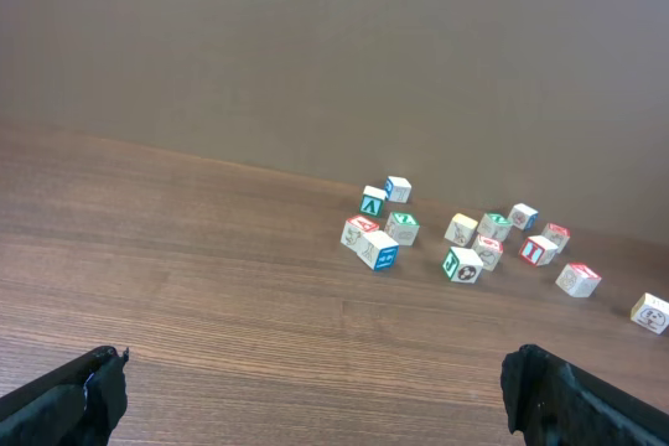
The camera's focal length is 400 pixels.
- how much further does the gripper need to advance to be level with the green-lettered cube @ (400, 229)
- 375 millimetres
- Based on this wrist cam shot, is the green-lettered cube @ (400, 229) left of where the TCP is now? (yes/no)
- no
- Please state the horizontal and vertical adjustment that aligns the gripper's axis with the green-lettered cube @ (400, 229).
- right: 99 millimetres and down: 154 millimetres
